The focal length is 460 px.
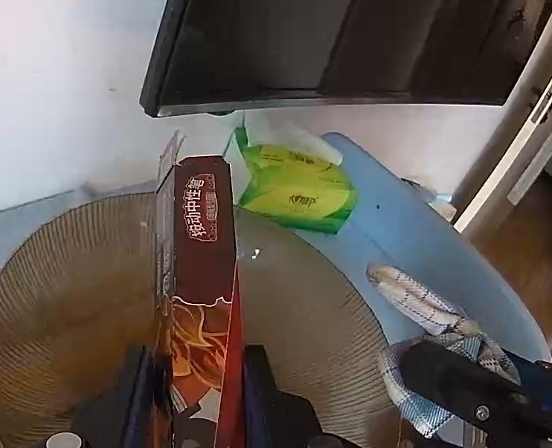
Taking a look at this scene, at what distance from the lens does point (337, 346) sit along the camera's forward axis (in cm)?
32.9

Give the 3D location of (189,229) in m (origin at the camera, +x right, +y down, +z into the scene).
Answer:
(-0.025, 0.002, 0.130)

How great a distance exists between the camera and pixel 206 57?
25.8 centimetres

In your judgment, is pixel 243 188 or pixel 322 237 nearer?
pixel 243 188

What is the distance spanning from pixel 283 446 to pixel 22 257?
23.0 cm

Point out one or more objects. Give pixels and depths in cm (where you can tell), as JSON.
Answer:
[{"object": "long dark red pen box", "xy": [205, 340], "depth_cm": 11.2}, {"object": "ribbed amber glass bowl", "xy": [64, 318]}]

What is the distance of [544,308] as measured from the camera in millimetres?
2362

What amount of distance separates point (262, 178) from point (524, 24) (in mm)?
627

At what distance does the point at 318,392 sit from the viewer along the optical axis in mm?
312

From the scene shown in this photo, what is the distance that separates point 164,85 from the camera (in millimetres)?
251

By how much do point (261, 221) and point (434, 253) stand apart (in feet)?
0.83

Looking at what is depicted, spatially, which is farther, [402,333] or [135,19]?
[402,333]

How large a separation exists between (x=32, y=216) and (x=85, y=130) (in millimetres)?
89

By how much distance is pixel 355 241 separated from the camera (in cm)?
55.0

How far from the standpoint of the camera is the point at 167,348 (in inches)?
4.39

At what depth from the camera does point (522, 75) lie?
1.50 metres

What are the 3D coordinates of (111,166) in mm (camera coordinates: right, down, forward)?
(-155, -56, 411)

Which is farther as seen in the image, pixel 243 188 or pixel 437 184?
pixel 437 184
